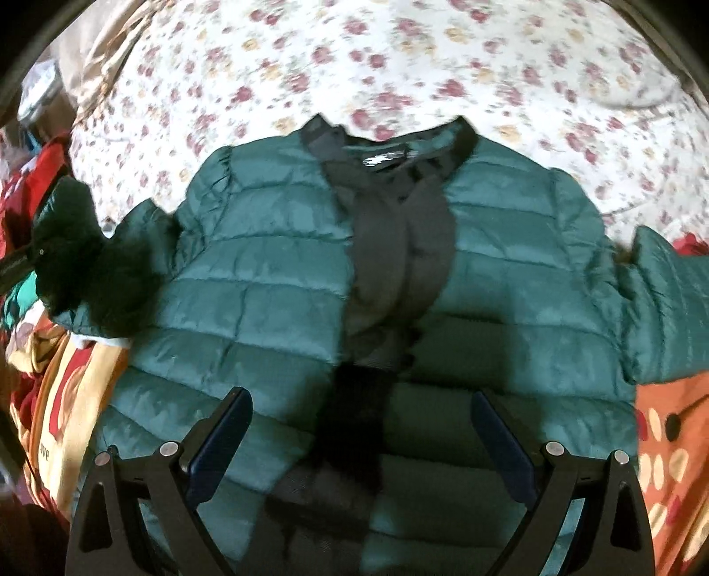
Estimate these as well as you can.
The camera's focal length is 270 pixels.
Determine whether the spot at pixel (568,359) is located at a distance greater than 0.07m from the camera. Return a boolean.
Answer:
true
Let me know the depth of the spot at pixel (415,493). Reply in plain English.
Answer:
Estimated at 0.120m.
Along the camera's depth axis, how much farther is the spot at pixel (380,131) than the spot at pixel (453,196)? Reply in plain English.
Answer:
Roughly 0.034m.
So how far away from us is the spot at pixel (341,319) in this picture? Reply in plain English.
Answer:
Approximately 0.190m.
how far away is the spot at pixel (494,280) from the camera in this shot
Reply in plain English.
Answer:
Approximately 0.183m.
Is the separation between the spot at pixel (158,162) and the camera under 0.8m? Return a boolean.
Answer:
true
Find the distance between the spot at pixel (341,319) and the spot at pixel (158,162). Reply in plain English.
Answer:
About 0.414m, straight-line.
